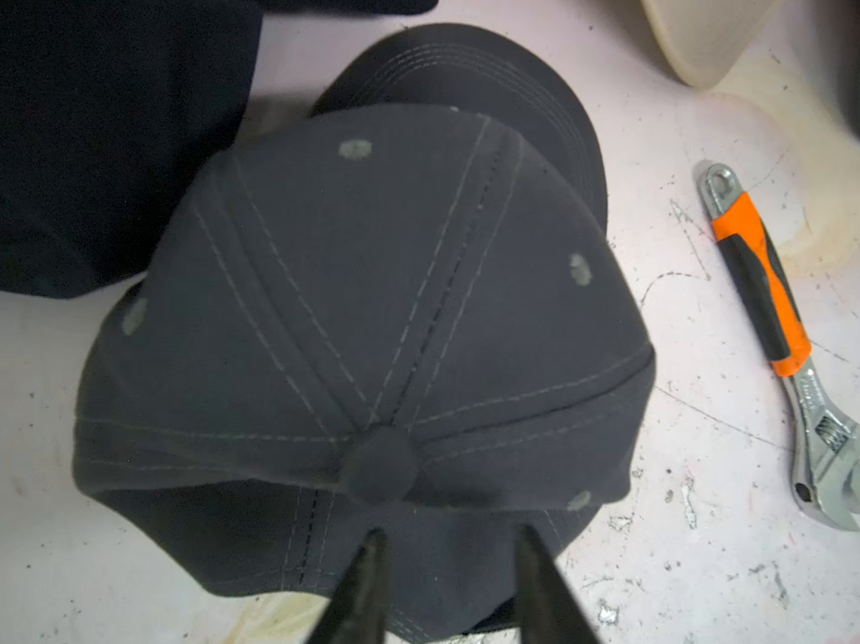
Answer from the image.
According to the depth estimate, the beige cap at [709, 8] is 9.8 inches from the camera.
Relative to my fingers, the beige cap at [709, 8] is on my right.
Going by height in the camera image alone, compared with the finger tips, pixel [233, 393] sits higher.
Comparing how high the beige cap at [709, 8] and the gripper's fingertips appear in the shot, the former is higher.
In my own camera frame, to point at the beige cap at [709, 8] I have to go up.
